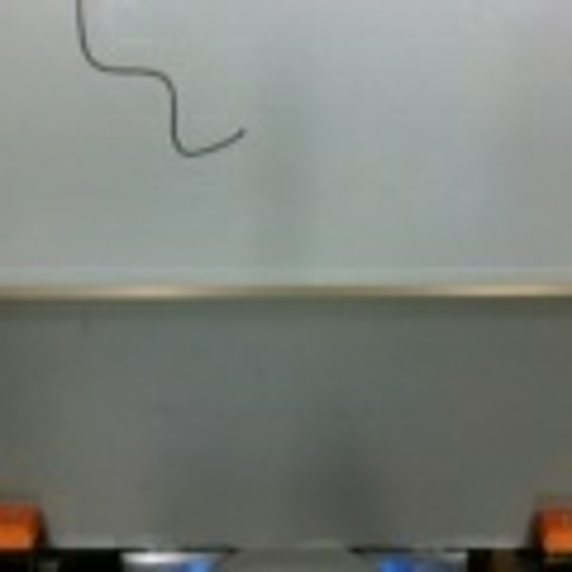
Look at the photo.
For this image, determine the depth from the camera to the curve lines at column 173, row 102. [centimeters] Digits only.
28.6
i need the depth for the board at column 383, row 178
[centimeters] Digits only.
29.6
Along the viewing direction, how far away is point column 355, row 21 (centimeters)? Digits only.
27.5
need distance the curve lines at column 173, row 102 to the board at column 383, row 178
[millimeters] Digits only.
89
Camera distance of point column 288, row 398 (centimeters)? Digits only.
35.5
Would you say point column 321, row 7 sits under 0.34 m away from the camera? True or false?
True
